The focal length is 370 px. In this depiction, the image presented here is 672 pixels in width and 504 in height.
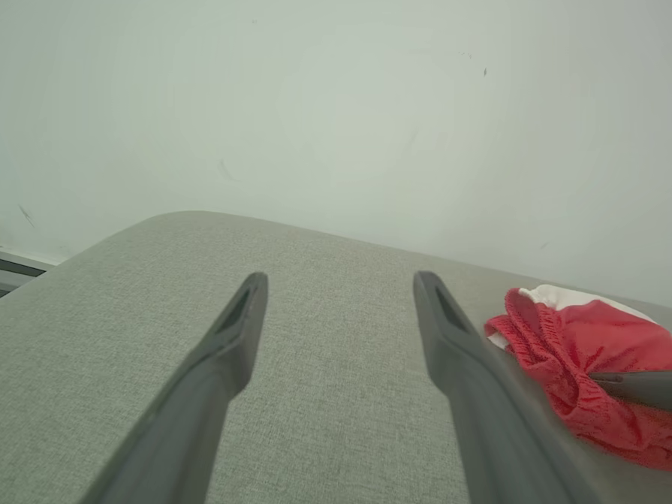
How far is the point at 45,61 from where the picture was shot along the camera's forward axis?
2.103 feet

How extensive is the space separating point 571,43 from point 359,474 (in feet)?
2.016

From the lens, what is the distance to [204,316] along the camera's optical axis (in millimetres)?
306

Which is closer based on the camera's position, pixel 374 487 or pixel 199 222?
pixel 374 487

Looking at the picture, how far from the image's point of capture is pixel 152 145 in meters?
0.670

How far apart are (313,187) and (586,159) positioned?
0.441m

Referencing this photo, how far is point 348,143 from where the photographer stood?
2.019ft

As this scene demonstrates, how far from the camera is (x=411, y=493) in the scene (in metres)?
0.199

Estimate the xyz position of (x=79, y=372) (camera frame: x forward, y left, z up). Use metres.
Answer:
(0.245, 0.179, -0.084)

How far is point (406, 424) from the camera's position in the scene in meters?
0.235

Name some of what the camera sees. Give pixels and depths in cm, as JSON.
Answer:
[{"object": "shorts", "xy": [576, 348], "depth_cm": 27.2}]

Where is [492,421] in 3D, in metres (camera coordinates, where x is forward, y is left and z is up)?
(0.062, -0.028, -0.030)

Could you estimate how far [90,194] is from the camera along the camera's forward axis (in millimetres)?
731

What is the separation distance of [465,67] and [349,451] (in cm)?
54.8

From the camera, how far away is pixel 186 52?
59.9 cm

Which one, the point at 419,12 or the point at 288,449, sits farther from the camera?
the point at 419,12

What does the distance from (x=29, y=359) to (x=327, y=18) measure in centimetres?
56.0
